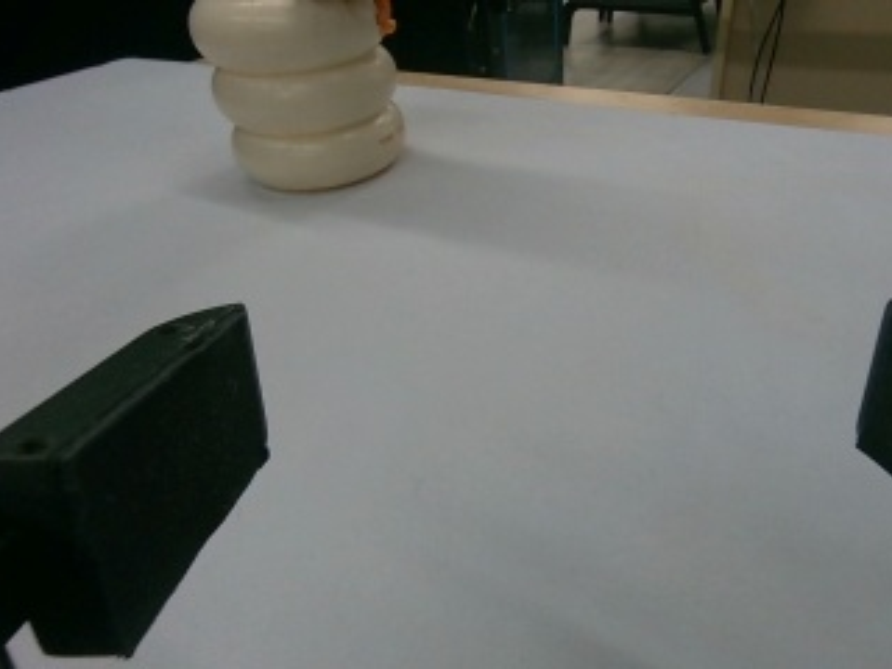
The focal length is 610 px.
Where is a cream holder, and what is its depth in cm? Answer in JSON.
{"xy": [302, 87], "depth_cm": 31.4}
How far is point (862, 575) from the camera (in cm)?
15.1
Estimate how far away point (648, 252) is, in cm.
27.9
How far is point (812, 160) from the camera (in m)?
0.347
